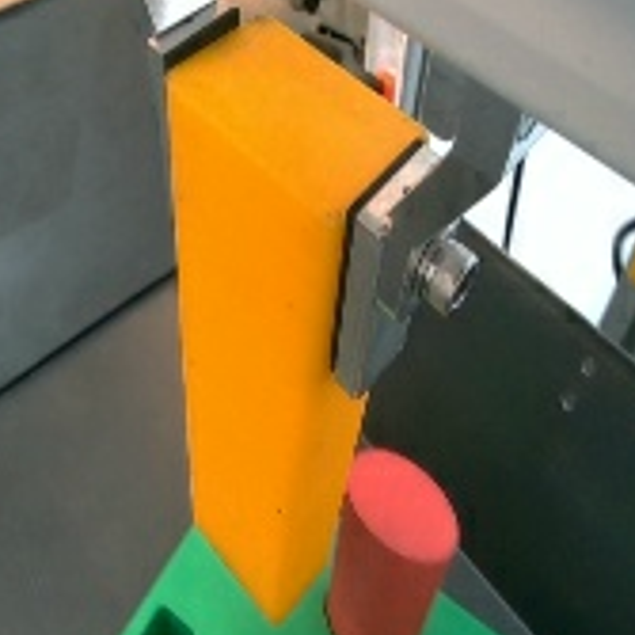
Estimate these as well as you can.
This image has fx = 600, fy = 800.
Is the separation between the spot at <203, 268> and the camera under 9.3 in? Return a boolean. True
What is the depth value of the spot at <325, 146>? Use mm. I'd say 128 mm.
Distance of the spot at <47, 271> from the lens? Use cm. Depth: 48.4 cm.
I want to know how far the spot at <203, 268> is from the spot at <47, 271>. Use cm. Just about 38.4 cm.
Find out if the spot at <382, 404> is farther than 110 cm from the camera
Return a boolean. False
